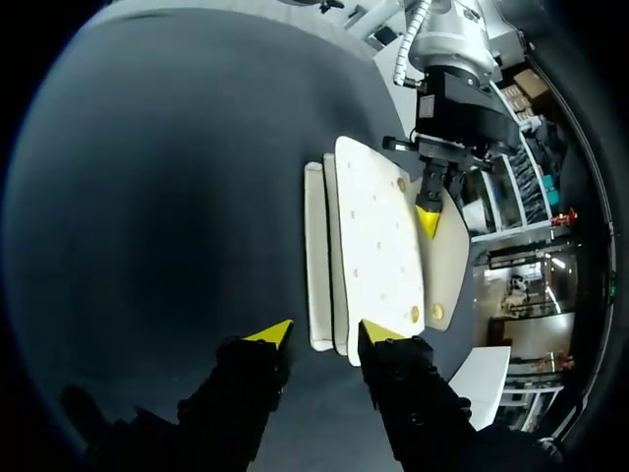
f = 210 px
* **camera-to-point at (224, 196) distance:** 6.4 inches
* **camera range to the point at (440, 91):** 5.2 inches
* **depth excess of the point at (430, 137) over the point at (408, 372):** 4.0 inches
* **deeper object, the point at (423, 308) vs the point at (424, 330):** the point at (424, 330)
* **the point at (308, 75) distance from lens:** 10.2 inches
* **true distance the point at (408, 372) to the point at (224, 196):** 7.0 inches
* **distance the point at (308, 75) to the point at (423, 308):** 15.2 inches
